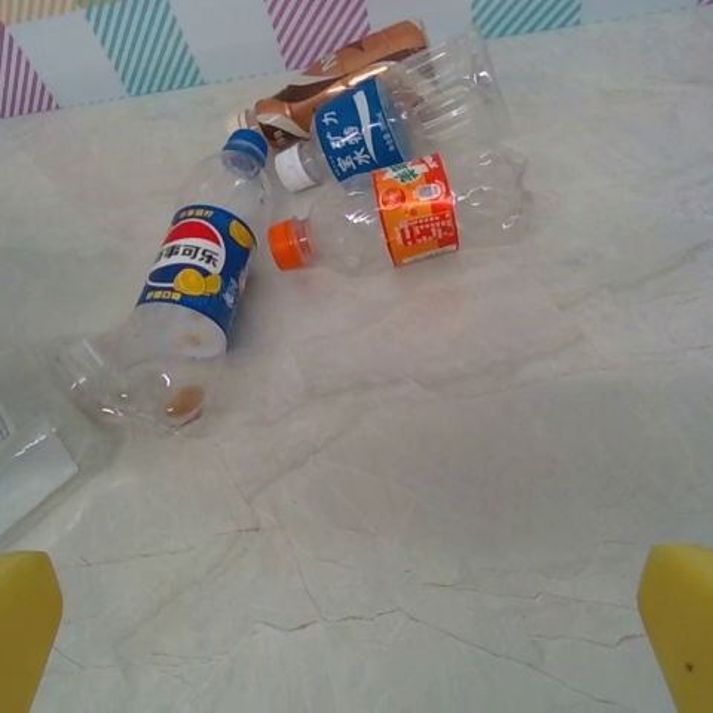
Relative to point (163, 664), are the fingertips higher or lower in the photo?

The fingertips are higher in the photo.

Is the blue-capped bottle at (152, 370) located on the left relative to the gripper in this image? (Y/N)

Y

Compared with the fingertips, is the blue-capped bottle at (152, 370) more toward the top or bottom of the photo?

The blue-capped bottle at (152, 370) is closer to the top edge than the fingertips.

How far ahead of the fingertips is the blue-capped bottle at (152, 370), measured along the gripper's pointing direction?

Estimated 234 millimetres.

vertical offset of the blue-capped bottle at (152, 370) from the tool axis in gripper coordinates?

It's 84 millimetres down in the gripper's frame.

